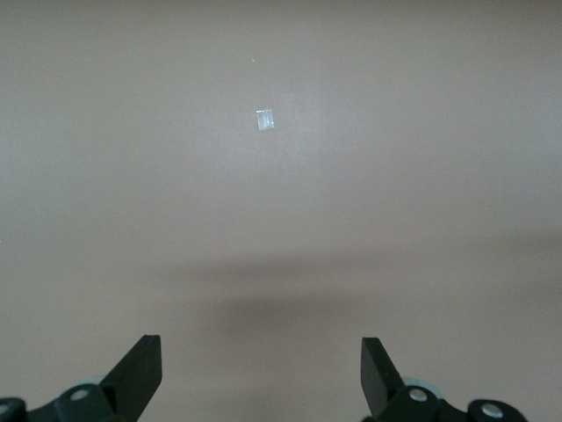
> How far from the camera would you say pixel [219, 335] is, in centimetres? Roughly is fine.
approx. 57 cm
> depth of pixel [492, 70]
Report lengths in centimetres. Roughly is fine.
approx. 53 cm
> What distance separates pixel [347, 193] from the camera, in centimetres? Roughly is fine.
approx. 55 cm
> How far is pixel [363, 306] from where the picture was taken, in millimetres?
approx. 569 mm
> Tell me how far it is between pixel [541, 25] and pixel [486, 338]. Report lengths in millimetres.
approx. 509 mm
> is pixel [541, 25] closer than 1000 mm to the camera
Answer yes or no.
yes
